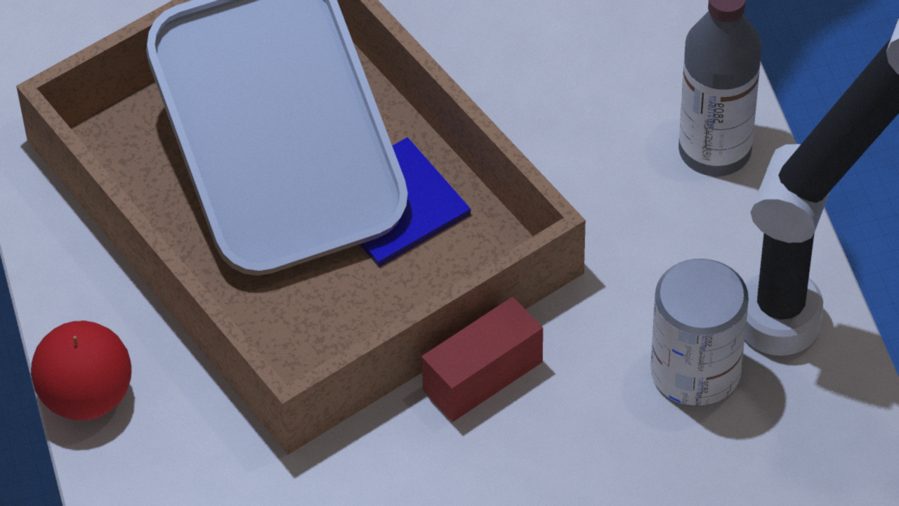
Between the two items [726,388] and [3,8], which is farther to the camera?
[3,8]

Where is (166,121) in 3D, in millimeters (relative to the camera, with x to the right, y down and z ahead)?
(-245, -113, 2812)

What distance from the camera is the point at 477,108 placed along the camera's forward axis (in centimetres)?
272.3

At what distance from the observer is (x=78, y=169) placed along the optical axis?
2.714 metres

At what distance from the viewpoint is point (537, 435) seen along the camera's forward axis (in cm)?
262.0

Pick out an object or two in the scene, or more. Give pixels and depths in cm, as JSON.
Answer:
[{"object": "block", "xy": [482, 359], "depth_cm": 260.5}, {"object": "bottle", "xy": [719, 90], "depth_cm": 267.6}]

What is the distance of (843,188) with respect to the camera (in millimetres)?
3664

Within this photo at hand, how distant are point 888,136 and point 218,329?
51.82 inches

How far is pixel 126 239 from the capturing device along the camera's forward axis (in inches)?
106.16

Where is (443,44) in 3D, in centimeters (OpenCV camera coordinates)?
(-0.5, -18.4, 286.1)

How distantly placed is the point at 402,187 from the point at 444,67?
6.69 inches

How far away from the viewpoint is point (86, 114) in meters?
2.811

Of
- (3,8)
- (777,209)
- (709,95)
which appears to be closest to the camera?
(777,209)

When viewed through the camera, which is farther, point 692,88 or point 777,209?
point 692,88

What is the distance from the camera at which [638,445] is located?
2.613 metres

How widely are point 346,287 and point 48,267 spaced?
9.93 inches

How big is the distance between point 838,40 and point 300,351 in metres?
1.304

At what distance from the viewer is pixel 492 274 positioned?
2622 millimetres
